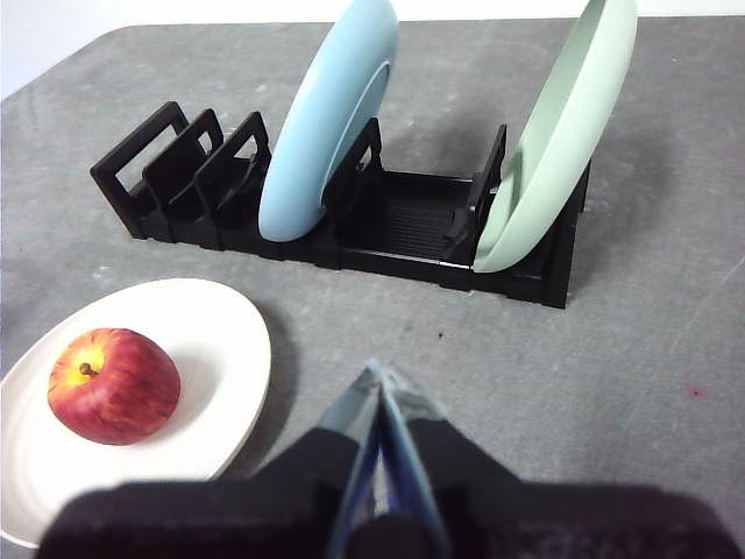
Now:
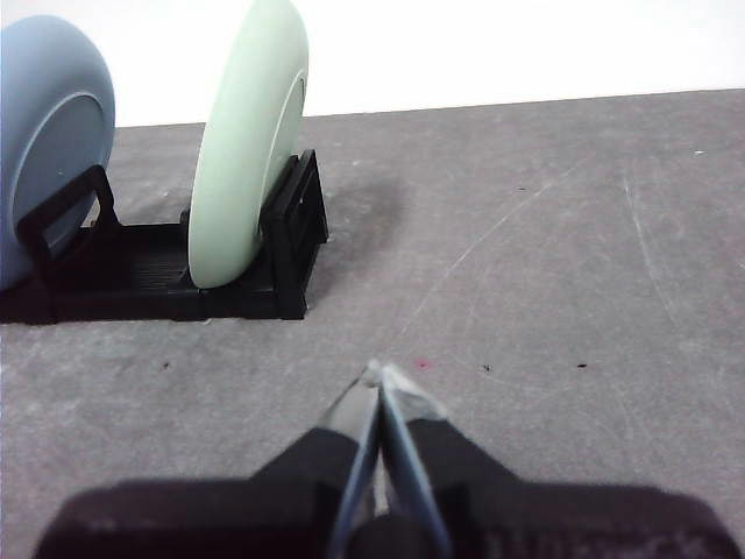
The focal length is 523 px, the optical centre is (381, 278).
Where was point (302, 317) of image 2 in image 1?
[563, 306]
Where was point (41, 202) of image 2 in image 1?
[338, 167]
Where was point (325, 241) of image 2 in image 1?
[582, 211]
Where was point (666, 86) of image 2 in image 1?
out of view
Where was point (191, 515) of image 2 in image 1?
on the gripper
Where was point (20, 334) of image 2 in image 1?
[312, 276]
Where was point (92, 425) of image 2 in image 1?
hidden
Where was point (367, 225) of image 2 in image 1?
[629, 194]
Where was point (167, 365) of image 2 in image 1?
[441, 335]
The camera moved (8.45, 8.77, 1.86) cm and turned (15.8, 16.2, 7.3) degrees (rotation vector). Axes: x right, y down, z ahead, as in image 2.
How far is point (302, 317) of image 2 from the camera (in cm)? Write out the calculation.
Match in image 1: (563, 306)
Lens distortion: small
Without the rotation = (563, 306) rotated by (-15.8, -16.2, -7.3) degrees = (424, 437)
Shift in x = 424 - 302 = 122 px
Pixels from centre = 424 - 381 = 43 px
Depth = (focal length * move right - pixels from centre * move ahead) / shift = (523 * 8.45 - 43 * 1.86) / 122 = (4419.35 - 79.98) / 122 = 4339.37 / 122 = 35.6 cm
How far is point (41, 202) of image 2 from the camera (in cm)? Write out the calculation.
Match in image 1: (338, 167)
Lens distortion: small
Without the rotation = (338, 167) rotated by (-15.8, -16.2, -7.3) degrees = (178, 327)
Shift in x = 178 - 41 = 137 px
Pixels from centre = 178 - 381 = -203 px
Depth = (focal length * move right - pixels from centre * move ahead) / shift = (523 * 8.45 - (-203) * 1.86) / 137 = (4419.35 - (-377.58)) / 137 = 4796.93 / 137 = 35.0 cm
